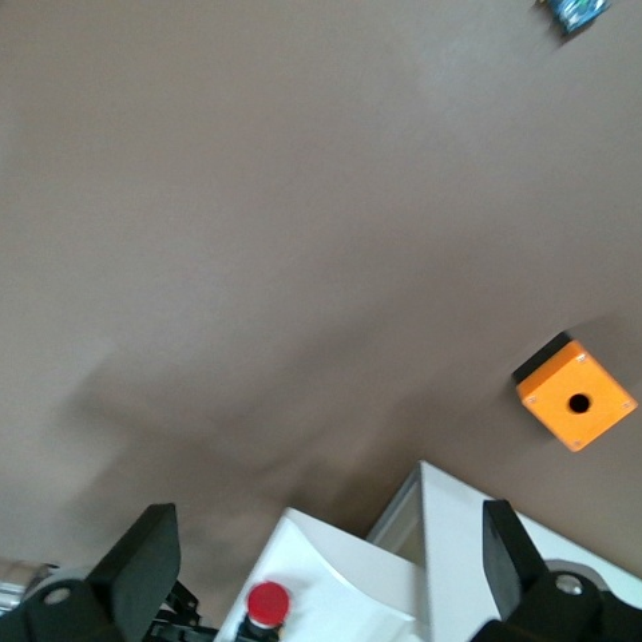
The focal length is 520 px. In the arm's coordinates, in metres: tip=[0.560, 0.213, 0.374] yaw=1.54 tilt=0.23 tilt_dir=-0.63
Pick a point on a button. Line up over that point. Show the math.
Button: pixel (265, 602)
Going straight down, the gripper lands at: (397, 270)
Offset right in the picture ~ -0.099 m
Offset up in the picture ~ -0.250 m
Picture right, in the arm's axes = (cos(yaw), sin(yaw)) = (cos(1.54), sin(1.54)) = (0.031, 1.000)
Picture up, in the arm's axes = (-sin(yaw), cos(yaw)) = (-1.000, 0.031)
Move = offset right * picture right + offset up * picture up = -0.099 * (0.031, 1.000) + (-0.250) * (-1.000, 0.031) = (0.247, -0.107) m
Goal = tip + move = (0.560, 0.213) + (0.247, -0.107) = (0.807, 0.106) m
Distance to move = sqrt(0.247**2 + (-0.107)**2) = 0.269 m
Lined up to begin with (within 0.02 m)? 0.269 >= 0.02, so no
